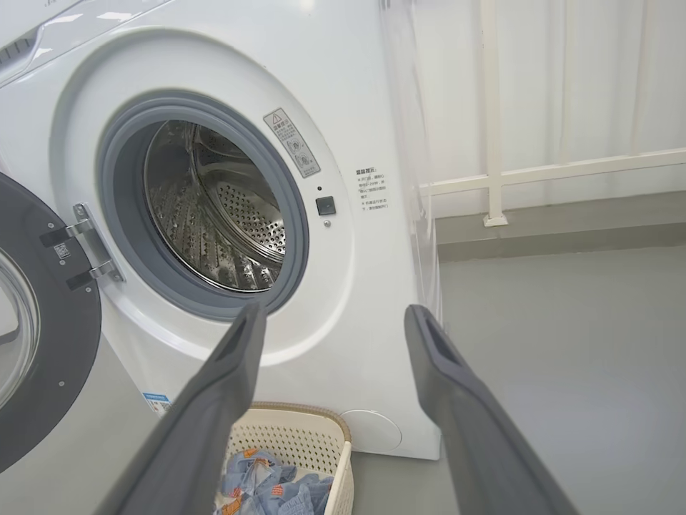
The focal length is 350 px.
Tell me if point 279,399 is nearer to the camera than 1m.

yes

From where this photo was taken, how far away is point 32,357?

roughly 0.454m

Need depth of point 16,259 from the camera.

roughly 0.424m

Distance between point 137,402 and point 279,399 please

roughly 0.493m

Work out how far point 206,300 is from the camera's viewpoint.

roughly 0.552m

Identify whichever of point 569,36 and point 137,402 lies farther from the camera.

point 569,36

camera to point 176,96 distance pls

roughly 0.394m

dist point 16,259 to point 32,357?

roughly 0.142m

